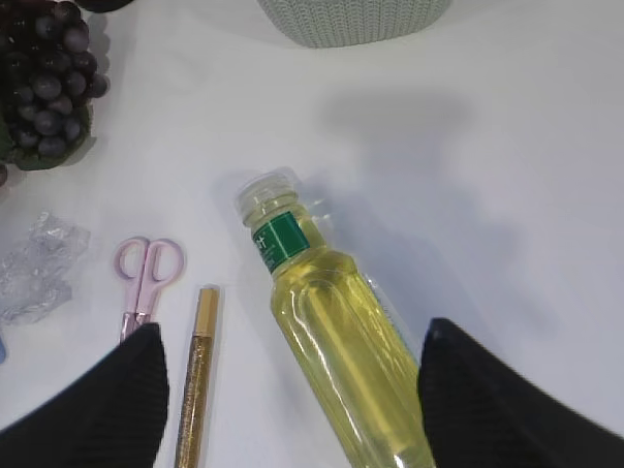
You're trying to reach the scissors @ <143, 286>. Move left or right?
Left.

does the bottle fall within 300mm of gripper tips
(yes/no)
Yes.

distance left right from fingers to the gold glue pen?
Left by 61mm.

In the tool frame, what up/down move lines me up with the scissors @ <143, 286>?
Down by 116mm.

